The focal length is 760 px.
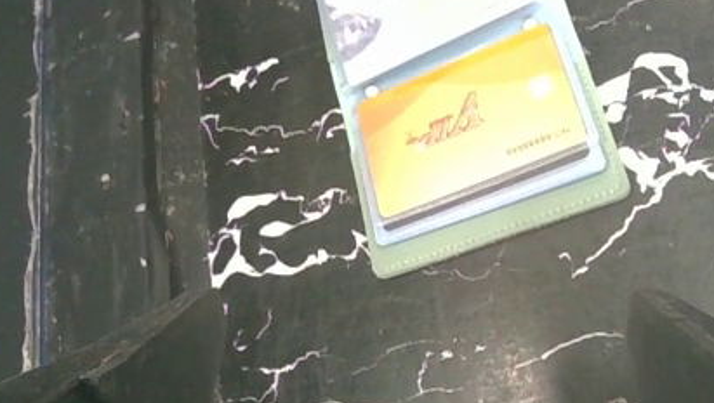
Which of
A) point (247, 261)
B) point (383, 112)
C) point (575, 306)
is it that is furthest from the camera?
point (247, 261)

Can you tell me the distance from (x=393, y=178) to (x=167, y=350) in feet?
0.616

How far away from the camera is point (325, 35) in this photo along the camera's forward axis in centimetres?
34.0

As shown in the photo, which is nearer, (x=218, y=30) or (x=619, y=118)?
(x=619, y=118)

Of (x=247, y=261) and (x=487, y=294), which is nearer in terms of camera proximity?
(x=487, y=294)

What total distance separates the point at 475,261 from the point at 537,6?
10.5 centimetres

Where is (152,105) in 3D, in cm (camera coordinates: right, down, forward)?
(-10.1, -4.8, 39.0)

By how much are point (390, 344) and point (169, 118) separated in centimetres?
16.5

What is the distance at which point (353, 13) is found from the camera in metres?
0.330

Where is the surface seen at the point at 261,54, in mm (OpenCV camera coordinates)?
(-44, -69, 362)

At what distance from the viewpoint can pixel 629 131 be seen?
0.274m

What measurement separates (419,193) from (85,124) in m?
0.201

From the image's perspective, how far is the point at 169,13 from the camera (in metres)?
0.398

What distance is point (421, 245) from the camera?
11.55 inches

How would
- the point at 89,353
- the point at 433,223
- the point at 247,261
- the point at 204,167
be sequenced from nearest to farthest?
1. the point at 89,353
2. the point at 433,223
3. the point at 247,261
4. the point at 204,167

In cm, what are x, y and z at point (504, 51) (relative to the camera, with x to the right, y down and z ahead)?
(5.9, -5.9, 29.5)

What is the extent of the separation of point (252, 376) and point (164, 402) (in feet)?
0.673

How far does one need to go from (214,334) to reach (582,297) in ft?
0.531

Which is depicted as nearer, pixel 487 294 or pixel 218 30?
pixel 487 294

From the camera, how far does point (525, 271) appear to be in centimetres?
27.8

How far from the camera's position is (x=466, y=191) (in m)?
0.287

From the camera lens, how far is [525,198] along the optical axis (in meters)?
0.277

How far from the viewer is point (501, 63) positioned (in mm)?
294
